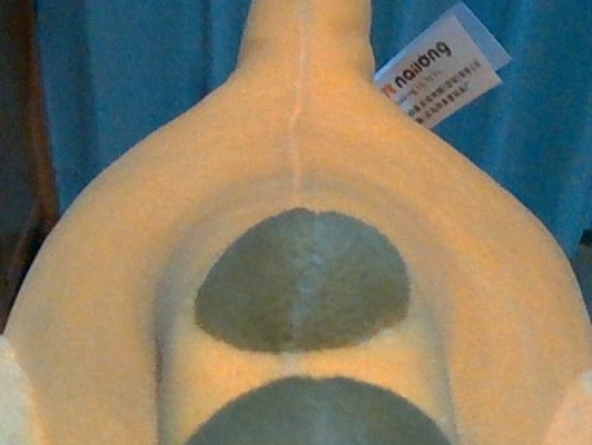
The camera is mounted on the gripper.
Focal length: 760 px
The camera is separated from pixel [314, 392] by 67 millimetres.
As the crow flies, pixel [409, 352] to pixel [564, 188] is 1151 millimetres.
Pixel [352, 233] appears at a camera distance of 79 millimetres.
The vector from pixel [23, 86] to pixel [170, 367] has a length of 920 millimetres.
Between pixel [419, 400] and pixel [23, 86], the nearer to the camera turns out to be pixel [419, 400].
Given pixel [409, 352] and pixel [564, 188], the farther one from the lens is pixel [564, 188].
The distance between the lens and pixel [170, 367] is 81 millimetres.
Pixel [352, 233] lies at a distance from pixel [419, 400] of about 18 millimetres.
